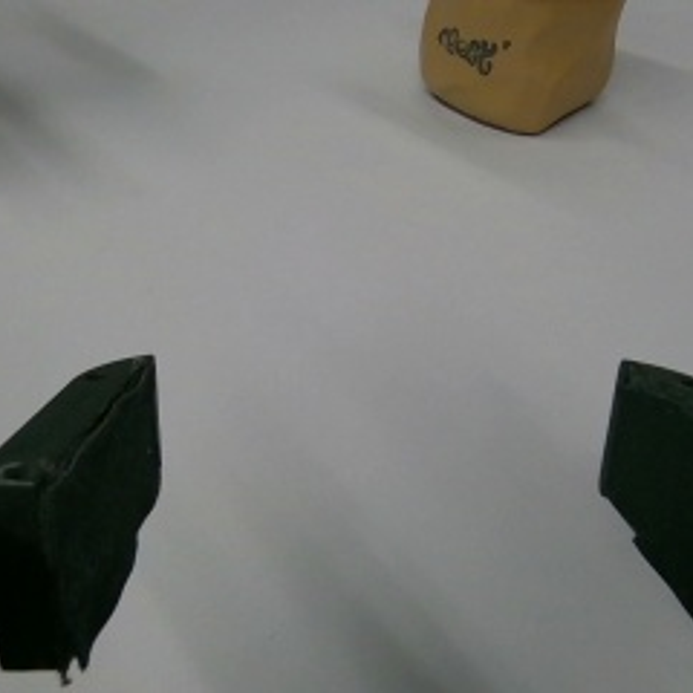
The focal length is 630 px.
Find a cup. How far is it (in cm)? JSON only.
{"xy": [524, 67], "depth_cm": 25.2}
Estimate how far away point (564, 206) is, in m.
0.24
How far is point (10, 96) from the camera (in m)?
0.36
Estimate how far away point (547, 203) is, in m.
0.24
